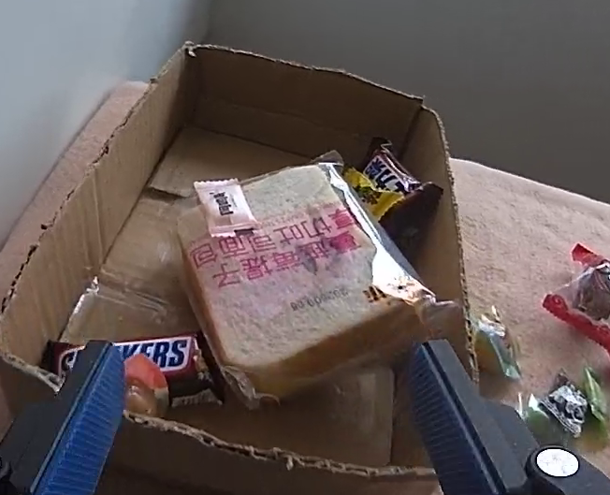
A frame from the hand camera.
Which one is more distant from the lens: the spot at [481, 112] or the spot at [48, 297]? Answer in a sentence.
I think the spot at [481, 112].

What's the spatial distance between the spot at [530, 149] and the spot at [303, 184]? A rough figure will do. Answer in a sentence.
That's roughly 73 centimeters.

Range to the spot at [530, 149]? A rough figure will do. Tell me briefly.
Close to 88 centimeters.

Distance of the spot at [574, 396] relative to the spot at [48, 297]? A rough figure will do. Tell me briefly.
Somewhere around 26 centimeters.

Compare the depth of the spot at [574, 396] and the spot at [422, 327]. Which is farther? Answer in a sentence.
The spot at [574, 396] sits farther back.

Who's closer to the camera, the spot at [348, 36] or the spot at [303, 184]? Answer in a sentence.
I'd say the spot at [303, 184].

